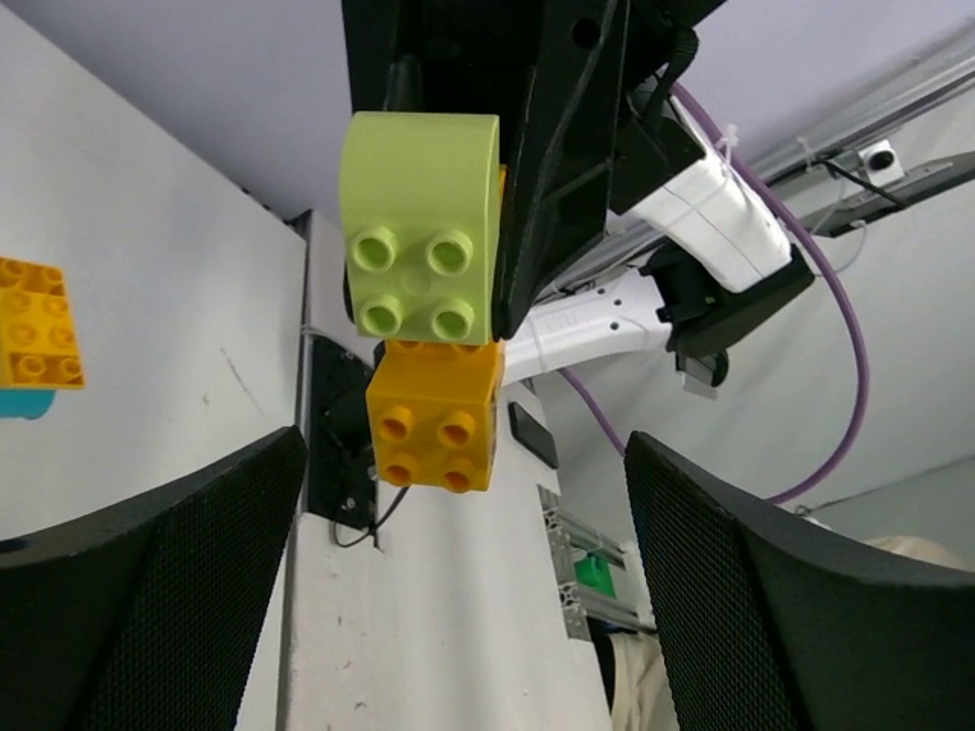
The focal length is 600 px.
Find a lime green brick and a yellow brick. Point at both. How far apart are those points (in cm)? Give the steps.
Lime green brick: pixel (421, 183), depth ~ 11.7 cm
Yellow brick: pixel (38, 346), depth ~ 26.3 cm
Gap in the image plane ~ 18.9 cm
Depth gap = 26.3 - 11.7 = 14.6 cm
Distance = sqrt(gap in the image plane**2 + depth gap**2) = sqrt(18.9**2 + 14.6**2) = 23.9 cm
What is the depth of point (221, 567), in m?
0.106
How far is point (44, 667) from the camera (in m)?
0.064
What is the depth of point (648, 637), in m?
1.110
